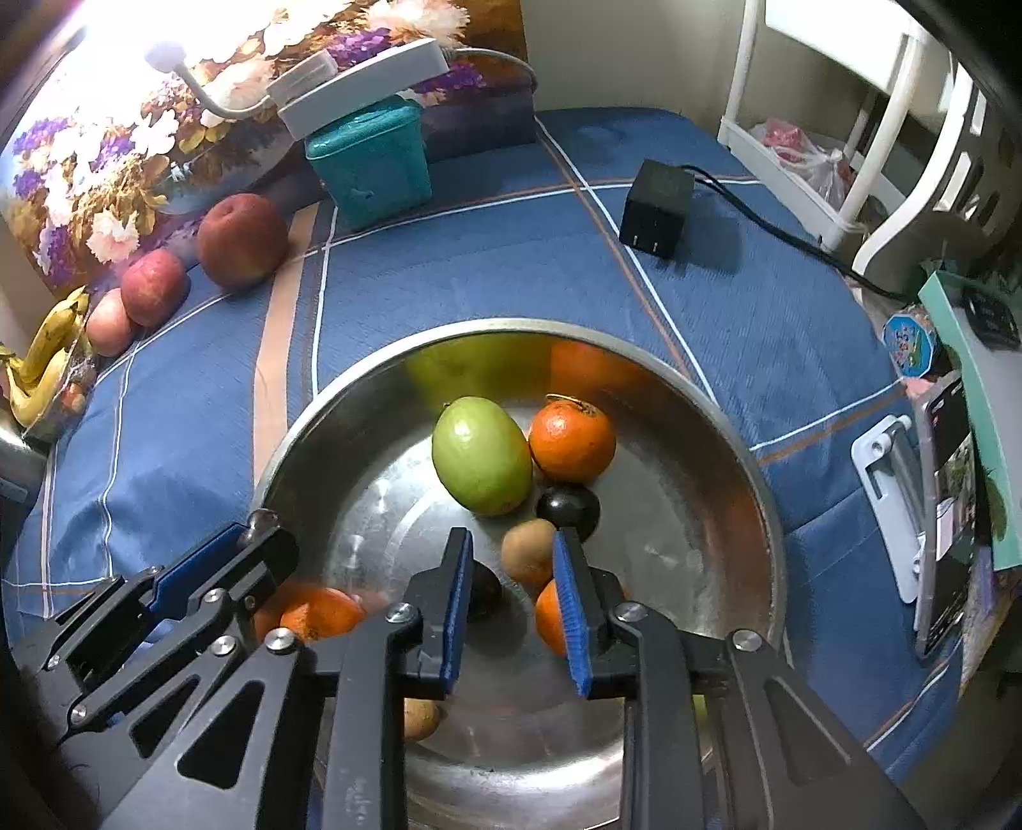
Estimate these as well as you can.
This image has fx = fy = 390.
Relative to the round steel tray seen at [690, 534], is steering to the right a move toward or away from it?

toward

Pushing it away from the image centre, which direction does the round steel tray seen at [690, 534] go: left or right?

right

